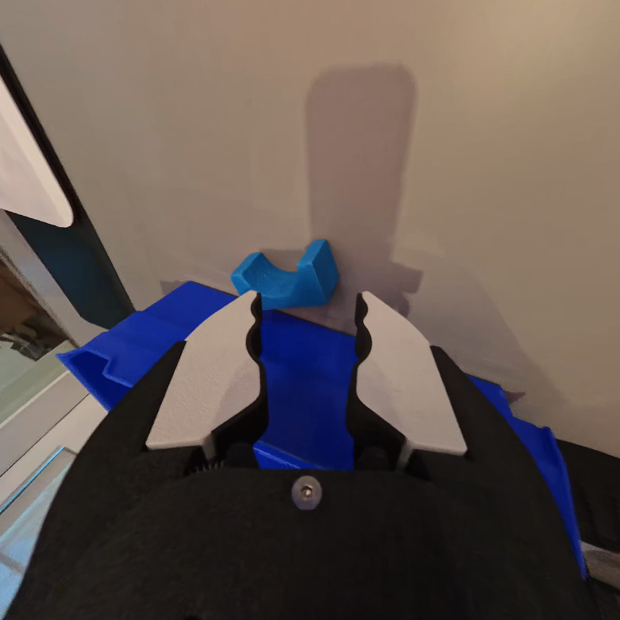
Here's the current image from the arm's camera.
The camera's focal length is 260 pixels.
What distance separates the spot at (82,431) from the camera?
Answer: Estimated at 251.5 centimeters.
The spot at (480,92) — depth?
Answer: The depth is 10.1 centimeters.
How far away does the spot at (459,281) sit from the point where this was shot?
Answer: Looks like 15.1 centimeters.
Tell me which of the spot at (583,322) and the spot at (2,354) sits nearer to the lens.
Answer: Closer: the spot at (583,322)
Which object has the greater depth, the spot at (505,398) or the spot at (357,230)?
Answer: The spot at (505,398) is deeper.
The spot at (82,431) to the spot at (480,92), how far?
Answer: About 353.9 centimeters, straight-line.
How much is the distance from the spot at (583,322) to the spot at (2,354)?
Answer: 457.7 centimeters
